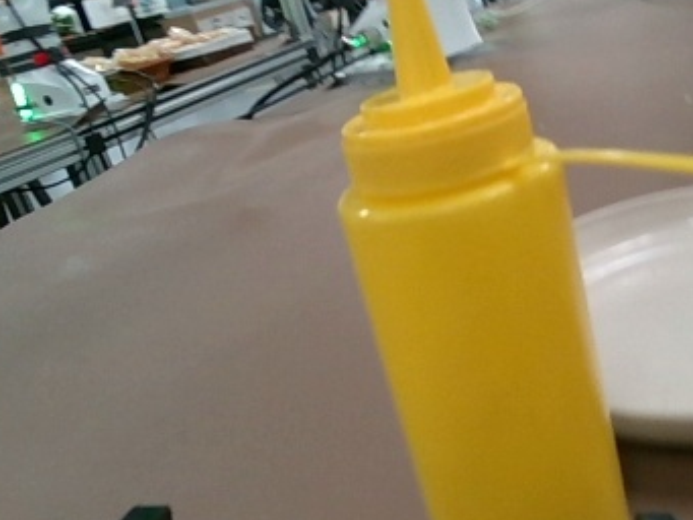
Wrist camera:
Question: From this vantage point, how far off is the spot at pixel (667, 25) in inches? Answer in a sentence.
Answer: The camera is separated from the spot at pixel (667, 25) by 37.8 inches.

Question: Say the depth of the spot at pixel (635, 29). In inches, please. Answer in a sentence.
Answer: The spot at pixel (635, 29) appears at a camera distance of 39.6 inches.

Question: Depth reading at the spot at pixel (309, 297) in inches? Answer in a sentence.
Answer: The spot at pixel (309, 297) appears at a camera distance of 19.0 inches.

Question: Is it the spot at pixel (411, 376) or the spot at pixel (120, 374) that's farther from the camera? Answer in a sentence.
Answer: Comparing the spot at pixel (411, 376) with the spot at pixel (120, 374), the object at greater depth is the spot at pixel (120, 374).

Question: Estimate the camera's range to the spot at pixel (313, 256). In inches, please. Answer in a sentence.
Answer: From the look of it, the spot at pixel (313, 256) is 21.4 inches from the camera.

Question: Where along the depth axis is the spot at pixel (496, 63), counting from the camera in inches? Answer in a sentence.
Answer: The spot at pixel (496, 63) has a depth from the camera of 40.6 inches.

